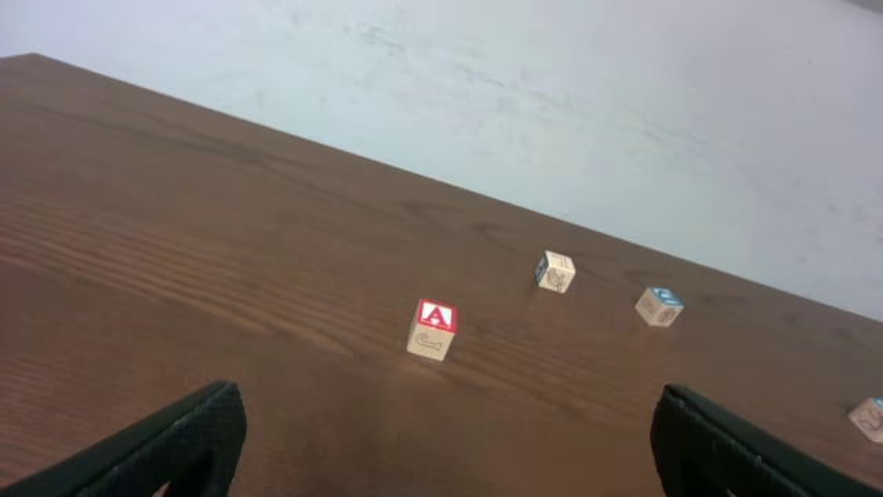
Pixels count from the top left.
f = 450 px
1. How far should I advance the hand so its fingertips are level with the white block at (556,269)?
33.1 centimeters.
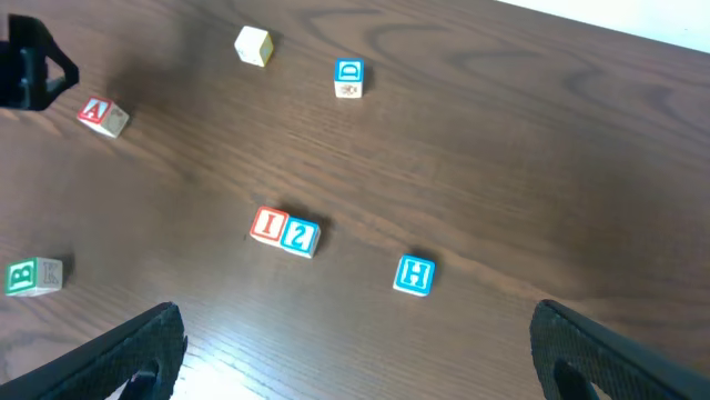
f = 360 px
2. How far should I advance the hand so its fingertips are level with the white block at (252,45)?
36.6 centimeters.
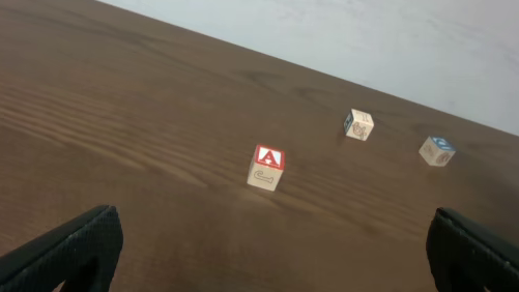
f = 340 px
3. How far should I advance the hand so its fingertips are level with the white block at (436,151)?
31.9 centimeters.
